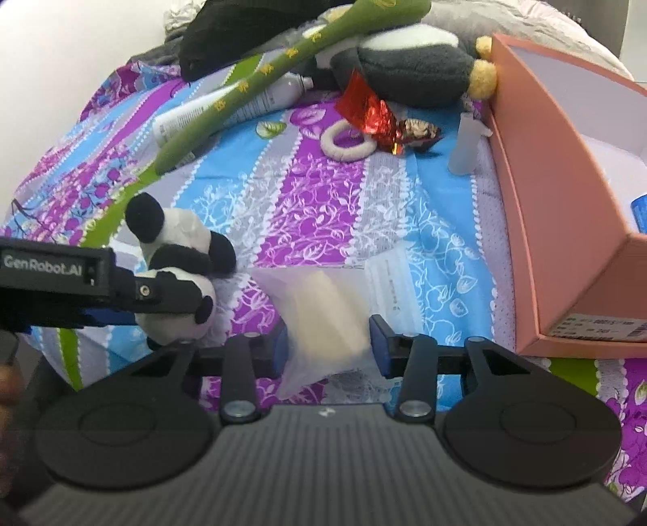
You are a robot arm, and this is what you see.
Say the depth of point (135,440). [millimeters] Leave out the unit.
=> 43
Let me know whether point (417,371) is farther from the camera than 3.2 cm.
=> Yes.
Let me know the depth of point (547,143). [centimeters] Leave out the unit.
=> 14.6
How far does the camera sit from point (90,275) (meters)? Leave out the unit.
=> 0.092
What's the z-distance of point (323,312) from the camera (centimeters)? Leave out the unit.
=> 14.9
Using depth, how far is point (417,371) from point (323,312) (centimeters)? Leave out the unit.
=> 7.6
